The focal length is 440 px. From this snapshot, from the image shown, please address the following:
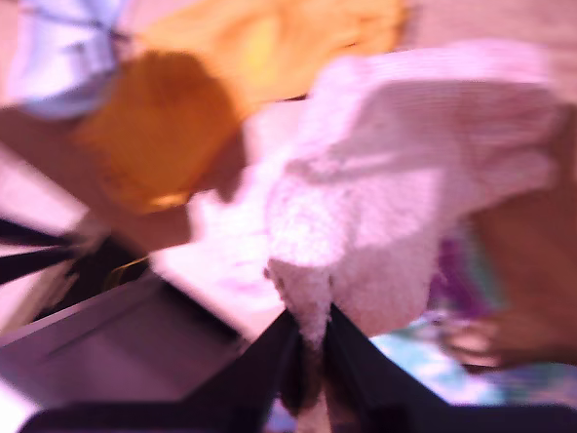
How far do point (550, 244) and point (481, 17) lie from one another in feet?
0.490

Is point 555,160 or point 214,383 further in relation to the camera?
point 555,160

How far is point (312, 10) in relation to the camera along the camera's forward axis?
0.858ft

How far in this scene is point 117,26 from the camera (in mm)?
281

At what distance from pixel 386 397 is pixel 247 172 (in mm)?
226

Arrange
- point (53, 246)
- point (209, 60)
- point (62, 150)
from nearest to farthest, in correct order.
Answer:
point (53, 246)
point (209, 60)
point (62, 150)

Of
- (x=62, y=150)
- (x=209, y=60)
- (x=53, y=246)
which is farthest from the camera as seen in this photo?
(x=62, y=150)

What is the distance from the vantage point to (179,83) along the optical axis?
260mm

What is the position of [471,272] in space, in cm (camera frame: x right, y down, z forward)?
(11.6, 3.6, 27.7)

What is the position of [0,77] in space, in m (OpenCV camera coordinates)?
(-0.187, -0.090, 0.296)

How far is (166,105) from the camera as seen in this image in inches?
10.24

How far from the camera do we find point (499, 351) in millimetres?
293

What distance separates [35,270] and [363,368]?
5.90 inches

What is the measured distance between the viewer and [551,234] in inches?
10.99

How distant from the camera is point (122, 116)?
260 mm

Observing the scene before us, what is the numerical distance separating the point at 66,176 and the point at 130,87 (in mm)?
85

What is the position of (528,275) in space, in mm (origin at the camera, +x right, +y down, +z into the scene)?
(157, 39, 284)

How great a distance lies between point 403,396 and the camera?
7.9 centimetres

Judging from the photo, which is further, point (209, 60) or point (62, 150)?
point (62, 150)

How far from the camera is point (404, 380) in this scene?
8.4cm

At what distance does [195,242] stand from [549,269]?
23.4 centimetres

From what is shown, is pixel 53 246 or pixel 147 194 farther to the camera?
pixel 147 194

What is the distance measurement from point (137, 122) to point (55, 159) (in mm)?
81
